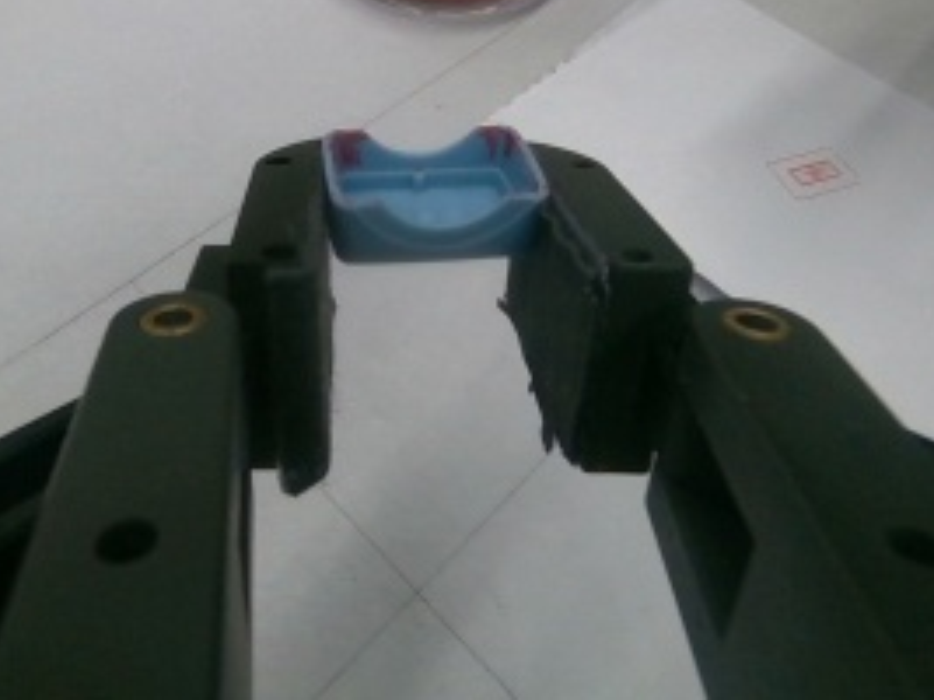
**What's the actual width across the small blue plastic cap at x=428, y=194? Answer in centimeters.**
1.2 cm wide.

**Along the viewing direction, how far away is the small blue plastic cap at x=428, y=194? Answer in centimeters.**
Roughly 8.3 cm from the viewpoint.

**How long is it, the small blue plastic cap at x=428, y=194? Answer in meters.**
Looks like 0.024 m.

